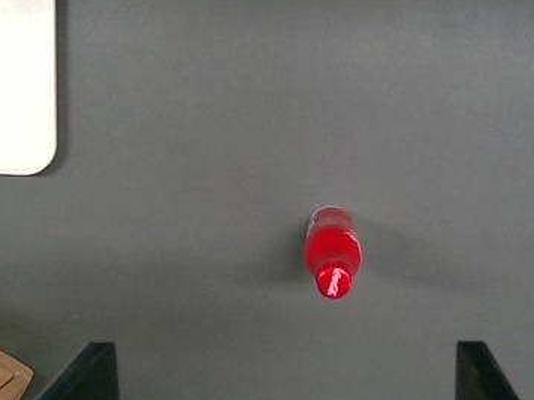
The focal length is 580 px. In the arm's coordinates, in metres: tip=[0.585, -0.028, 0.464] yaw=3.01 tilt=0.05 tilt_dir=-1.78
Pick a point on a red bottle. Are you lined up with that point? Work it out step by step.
Red bottle: at (332, 250)
Where the gripper would land: (309, 169)
Offset right in the picture ≈ 0.021 m
Offset up in the picture ≈ -0.054 m
Picture right, in the arm's axes = (cos(yaw), sin(yaw)) = (cos(3.01), sin(3.01)) = (-0.991, 0.131)
Picture up, in the arm's axes = (-sin(yaw), cos(yaw)) = (-0.131, -0.991)
Move = offset right × picture right + offset up × picture up = 0.021 × (-0.991, 0.131) + (-0.054) × (-0.131, -0.991) = (-0.014, 0.056) m
Goal = tip + move = (0.585, -0.028) + (-0.014, 0.056) = (0.571, 0.028) m
Length of the move = √((-0.014)² + 0.056²) = 0.058 m
Lined up (within 0.02 m)? 0.058 ≥ 0.02, so no
